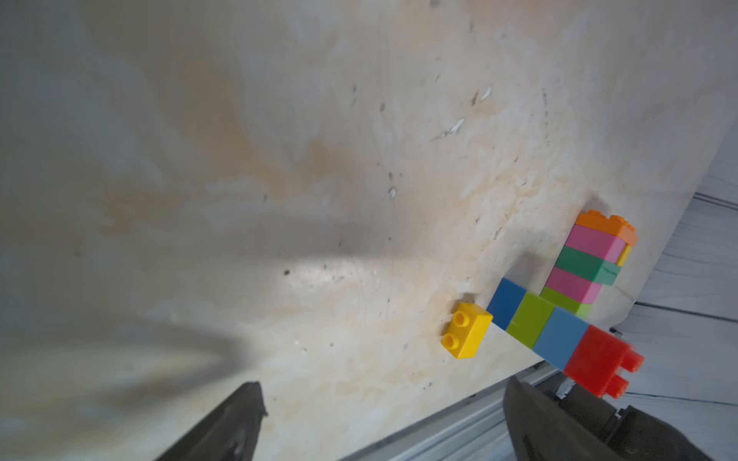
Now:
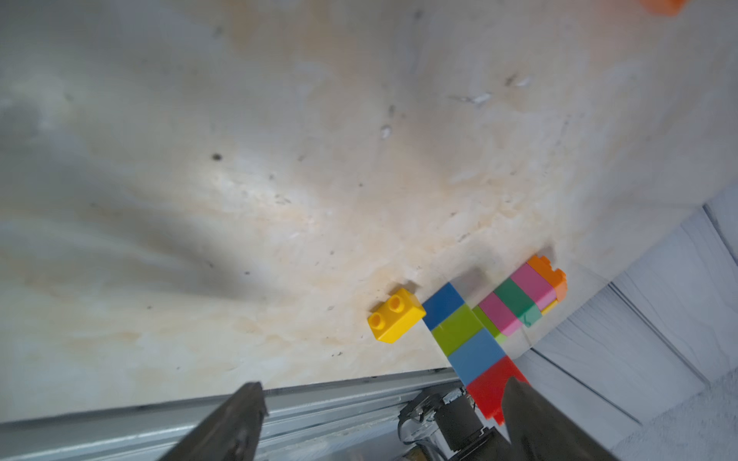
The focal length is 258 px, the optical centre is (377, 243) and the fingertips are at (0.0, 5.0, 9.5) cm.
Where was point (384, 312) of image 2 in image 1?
[453, 331]
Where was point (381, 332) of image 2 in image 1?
[459, 350]
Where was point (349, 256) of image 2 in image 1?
[403, 296]
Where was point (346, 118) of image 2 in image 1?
[360, 200]
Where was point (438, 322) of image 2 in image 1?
[509, 320]
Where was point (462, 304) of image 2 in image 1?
[525, 292]
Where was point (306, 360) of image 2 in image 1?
[403, 401]
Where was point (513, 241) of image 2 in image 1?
[549, 212]
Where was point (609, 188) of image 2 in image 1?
[627, 116]
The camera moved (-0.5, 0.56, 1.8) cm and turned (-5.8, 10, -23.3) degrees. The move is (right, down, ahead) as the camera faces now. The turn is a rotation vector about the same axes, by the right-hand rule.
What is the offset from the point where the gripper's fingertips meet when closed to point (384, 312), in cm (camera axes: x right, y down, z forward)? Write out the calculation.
In image 1: (453, 331)
Lens distortion: small, but non-square pixels can throw off triangulation
Depth ≈ 16.1 cm
Right of the camera ≈ 0.4 cm
Down from the camera ≈ 4.0 cm
Offset = (right, down, depth) - fingertips = (0.4, 4.0, 16.1) - (0.0, 5.0, 9.5) = (0.4, -1.0, 6.6) cm
Between the fingers? no
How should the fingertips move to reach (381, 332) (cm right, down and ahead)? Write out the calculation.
In image 1: (459, 350)
Lens distortion: small, but non-square pixels can throw off triangulation
Depth ≈ 15.8 cm
Right of the camera ≈ 0.3 cm
Down from the camera ≈ 5.1 cm
Offset = (right, down, depth) - fingertips = (0.3, 5.1, 15.8) - (0.0, 5.0, 9.5) = (0.3, 0.1, 6.3) cm
Between the fingers? no
